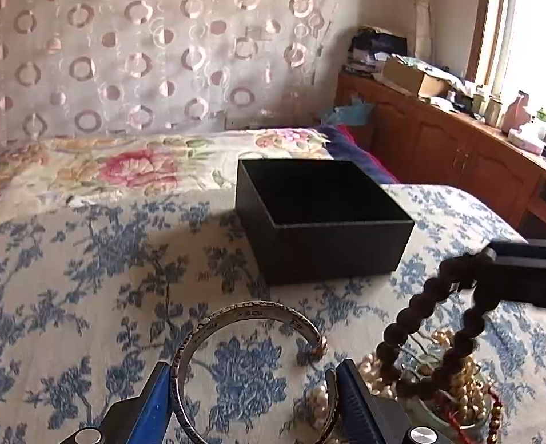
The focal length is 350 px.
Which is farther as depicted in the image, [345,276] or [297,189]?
[297,189]

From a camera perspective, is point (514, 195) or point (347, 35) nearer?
point (514, 195)

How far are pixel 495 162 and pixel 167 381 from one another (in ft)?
5.13

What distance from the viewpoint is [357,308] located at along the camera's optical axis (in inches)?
10.59

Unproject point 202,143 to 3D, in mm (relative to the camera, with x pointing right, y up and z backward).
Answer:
(-268, 309, -1320)

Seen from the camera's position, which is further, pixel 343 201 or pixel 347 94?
pixel 347 94

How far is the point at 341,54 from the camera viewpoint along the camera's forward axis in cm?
216.1

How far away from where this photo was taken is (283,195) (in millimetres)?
373

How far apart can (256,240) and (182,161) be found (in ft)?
3.17

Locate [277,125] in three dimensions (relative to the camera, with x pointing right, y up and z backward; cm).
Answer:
(3.4, 63.8, -225.2)

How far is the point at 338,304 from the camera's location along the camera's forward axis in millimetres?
271

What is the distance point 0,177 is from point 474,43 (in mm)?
2370

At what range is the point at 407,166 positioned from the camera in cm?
179.2

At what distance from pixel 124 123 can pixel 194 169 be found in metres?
1.07

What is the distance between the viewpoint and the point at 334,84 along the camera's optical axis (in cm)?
225.5

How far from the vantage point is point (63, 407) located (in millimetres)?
162

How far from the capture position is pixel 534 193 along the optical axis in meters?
1.10

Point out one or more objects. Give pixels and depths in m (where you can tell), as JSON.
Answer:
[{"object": "blue-flowered bedspread", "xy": [39, 325], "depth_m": 0.211}, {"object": "open black box", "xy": [319, 219]}, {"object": "red cord bracelet", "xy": [487, 417]}]
